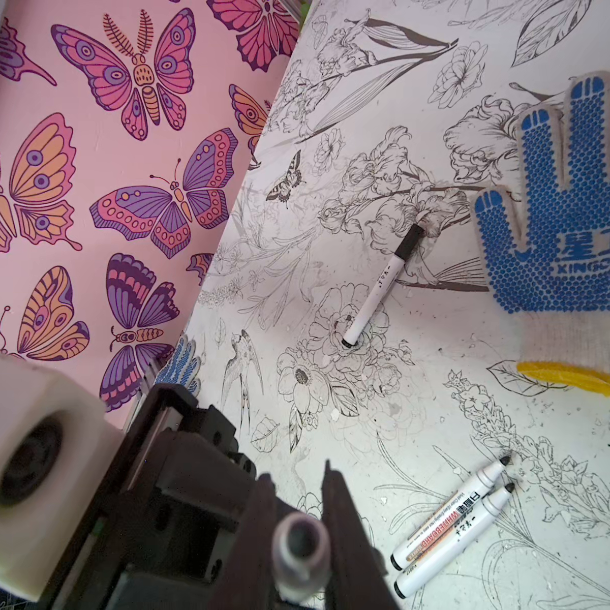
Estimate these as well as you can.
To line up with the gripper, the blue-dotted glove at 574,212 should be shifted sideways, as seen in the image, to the left.
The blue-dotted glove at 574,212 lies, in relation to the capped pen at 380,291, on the right side of it in the image.
